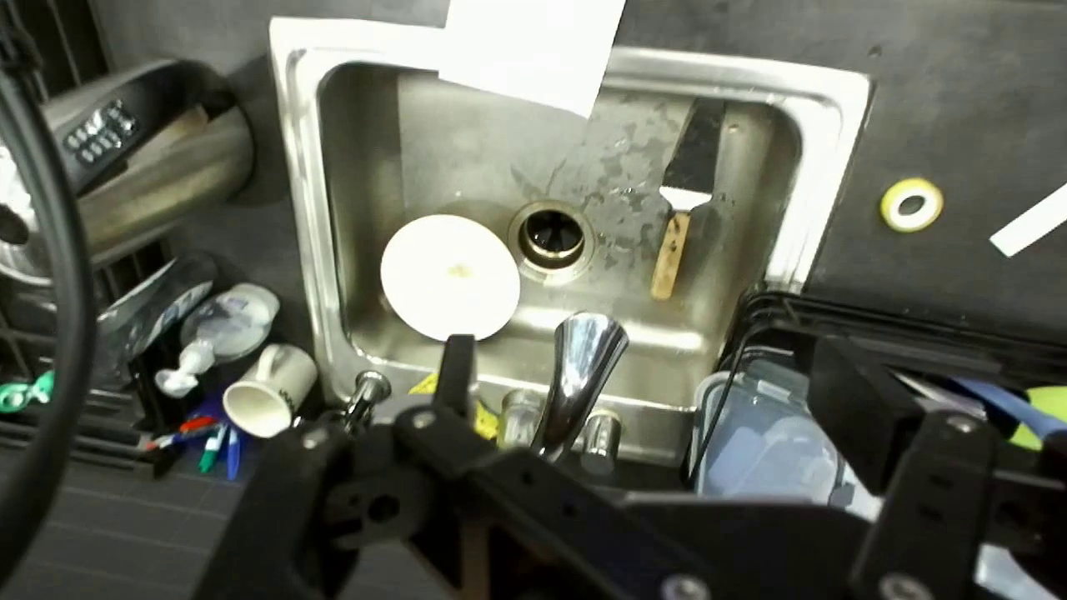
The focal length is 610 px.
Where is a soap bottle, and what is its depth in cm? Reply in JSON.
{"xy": [227, 323], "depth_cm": 68.1}
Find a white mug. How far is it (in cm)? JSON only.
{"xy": [264, 397], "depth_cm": 71.9}
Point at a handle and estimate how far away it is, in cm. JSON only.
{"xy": [672, 247], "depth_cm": 74.8}
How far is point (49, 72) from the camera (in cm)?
56.7
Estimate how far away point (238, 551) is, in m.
0.083
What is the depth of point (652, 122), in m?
0.684
